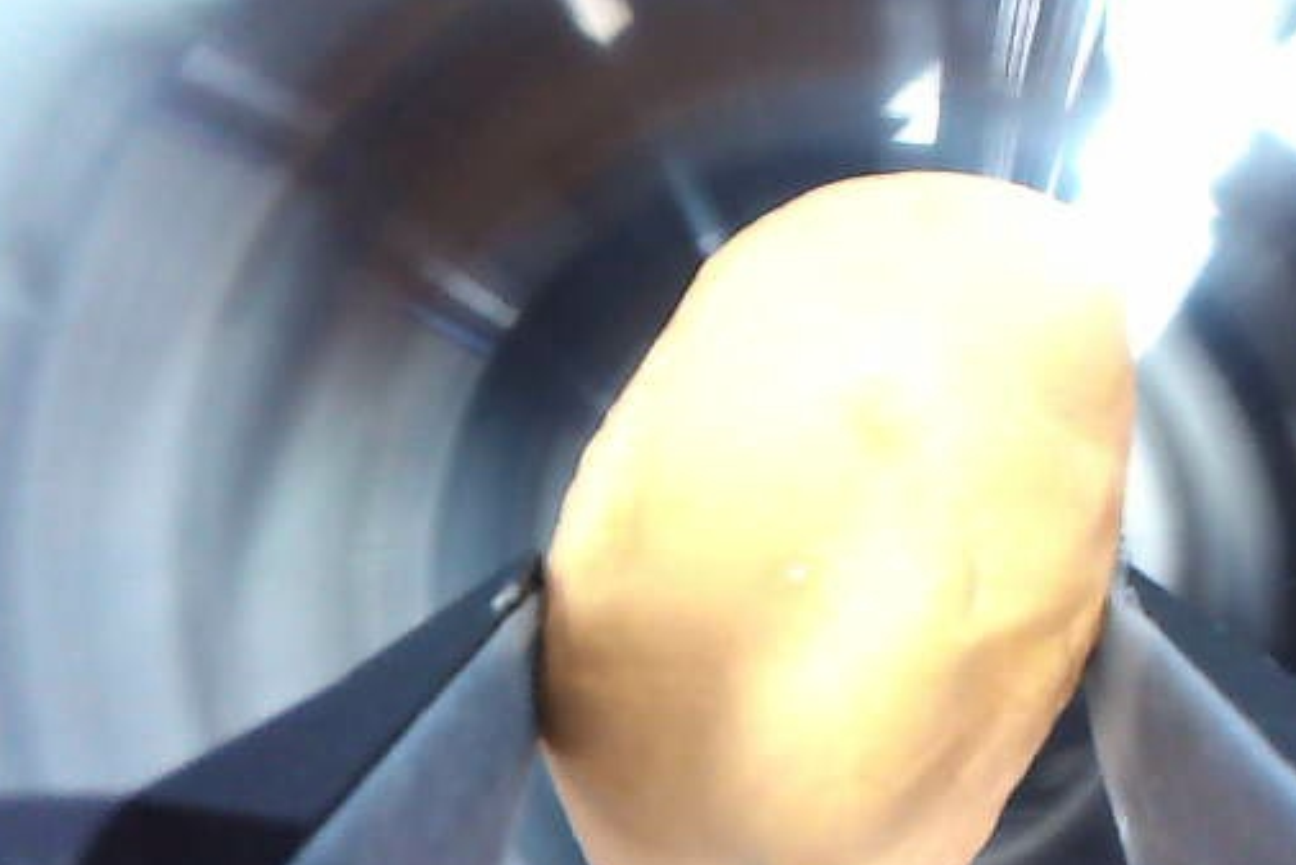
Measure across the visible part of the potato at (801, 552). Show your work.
Real span ~ 5.4 cm
Edges: (597, 433), (1065, 705)
Apparent span = sqrt((1065 - 597)**2 + (705 - 433)**2) = 541 px
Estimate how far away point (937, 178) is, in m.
0.126
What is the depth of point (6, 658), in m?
0.153
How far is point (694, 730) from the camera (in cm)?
10.3
